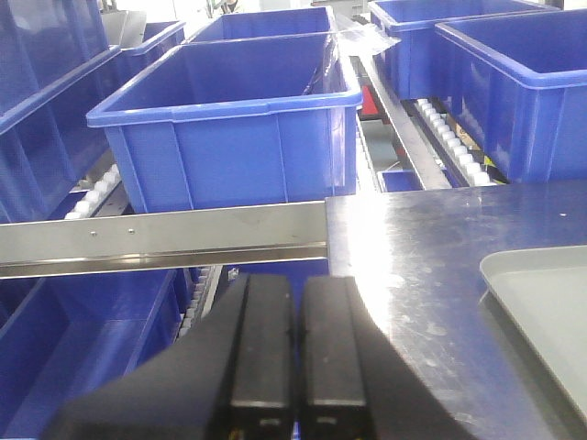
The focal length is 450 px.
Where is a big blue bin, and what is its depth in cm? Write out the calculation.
Pixel: (239, 123)
Opposite edges: (106, 133), (355, 113)
Apparent size = √((355 - 106)² + (133 - 113)²) = 250 px
Physical size ≈ 32.1 cm
Depth = focal length · physical size / apparent size = 450 · 32.1 / 250 = 57.8 cm
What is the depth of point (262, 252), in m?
0.657
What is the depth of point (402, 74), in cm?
101.4
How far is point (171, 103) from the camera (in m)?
0.866
